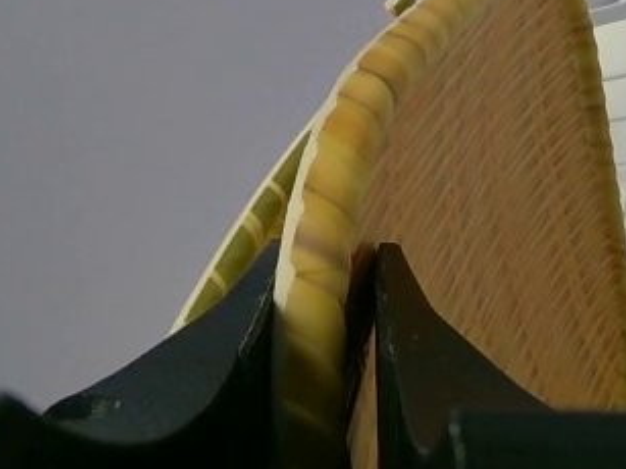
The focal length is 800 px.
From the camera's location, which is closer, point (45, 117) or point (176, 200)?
point (45, 117)

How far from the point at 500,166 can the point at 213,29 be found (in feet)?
1.086

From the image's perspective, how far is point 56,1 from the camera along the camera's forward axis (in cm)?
46.7

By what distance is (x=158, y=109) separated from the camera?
20.03 inches

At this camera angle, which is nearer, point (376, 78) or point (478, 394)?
point (478, 394)

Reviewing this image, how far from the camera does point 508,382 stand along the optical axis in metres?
0.086

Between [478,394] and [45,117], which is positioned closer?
[478,394]

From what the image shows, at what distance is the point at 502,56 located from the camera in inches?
8.04

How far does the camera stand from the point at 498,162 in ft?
0.697

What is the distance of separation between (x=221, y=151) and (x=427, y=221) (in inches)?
14.51

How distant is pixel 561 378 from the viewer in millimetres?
254

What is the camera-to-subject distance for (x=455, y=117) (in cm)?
18.5

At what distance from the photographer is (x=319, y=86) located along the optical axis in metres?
0.542

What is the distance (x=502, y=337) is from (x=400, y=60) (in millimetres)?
111

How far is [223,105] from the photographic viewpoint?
0.523 meters

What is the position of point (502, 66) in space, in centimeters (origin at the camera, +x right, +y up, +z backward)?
(5.0, 4.4, -20.5)

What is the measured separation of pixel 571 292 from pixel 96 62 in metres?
0.337

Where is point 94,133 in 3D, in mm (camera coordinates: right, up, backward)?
(-135, 63, -501)

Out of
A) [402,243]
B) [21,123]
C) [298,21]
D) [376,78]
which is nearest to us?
[376,78]

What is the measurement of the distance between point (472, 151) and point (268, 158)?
0.357 meters

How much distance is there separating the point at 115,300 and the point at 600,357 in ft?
1.158

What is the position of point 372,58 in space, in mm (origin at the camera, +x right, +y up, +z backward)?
(10, 31, -139)

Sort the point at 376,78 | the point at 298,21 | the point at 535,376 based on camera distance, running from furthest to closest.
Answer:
1. the point at 298,21
2. the point at 535,376
3. the point at 376,78
